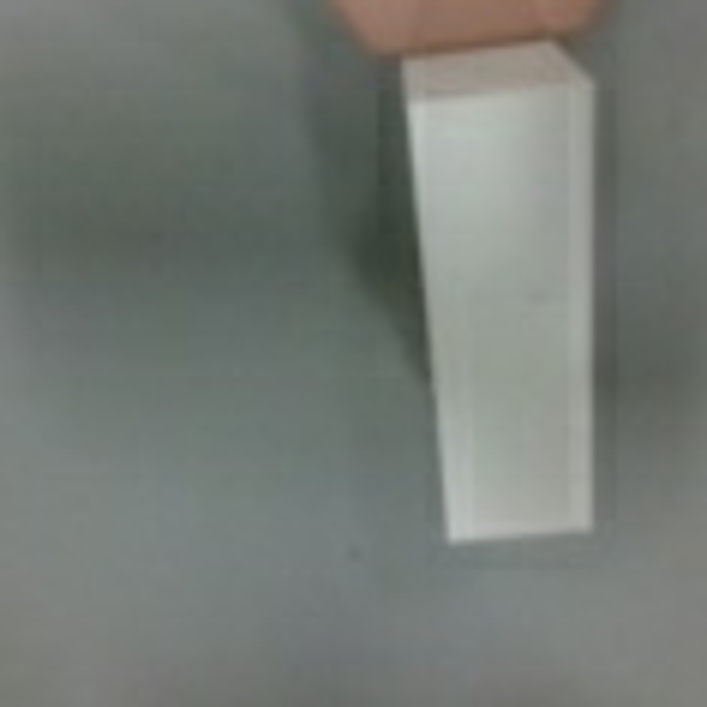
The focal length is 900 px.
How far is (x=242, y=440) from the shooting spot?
164 mm

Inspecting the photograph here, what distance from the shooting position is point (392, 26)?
0.116 meters

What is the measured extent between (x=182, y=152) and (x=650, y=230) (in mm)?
74

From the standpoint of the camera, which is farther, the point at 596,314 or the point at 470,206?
the point at 596,314

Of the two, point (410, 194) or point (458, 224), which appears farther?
point (410, 194)

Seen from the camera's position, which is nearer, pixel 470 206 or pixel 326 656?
pixel 470 206

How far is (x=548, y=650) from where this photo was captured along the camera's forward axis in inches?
7.12

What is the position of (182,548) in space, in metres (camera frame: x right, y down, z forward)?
(-0.033, 0.037, 0.175)

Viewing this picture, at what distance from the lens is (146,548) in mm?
175

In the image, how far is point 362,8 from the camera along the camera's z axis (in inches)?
4.55

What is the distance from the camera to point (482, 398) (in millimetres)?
112

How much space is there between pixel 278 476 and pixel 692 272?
80mm

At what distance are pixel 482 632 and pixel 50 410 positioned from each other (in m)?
0.093

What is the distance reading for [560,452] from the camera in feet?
0.379

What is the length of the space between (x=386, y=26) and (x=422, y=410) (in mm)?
68

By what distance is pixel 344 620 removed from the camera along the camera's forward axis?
7.11 inches

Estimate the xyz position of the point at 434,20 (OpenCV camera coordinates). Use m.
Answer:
(0.010, -0.041, 0.115)

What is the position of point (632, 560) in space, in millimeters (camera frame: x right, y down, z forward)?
(53, 39, 171)

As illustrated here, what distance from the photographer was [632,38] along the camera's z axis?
13.2 cm

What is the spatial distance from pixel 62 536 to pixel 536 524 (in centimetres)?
9.7
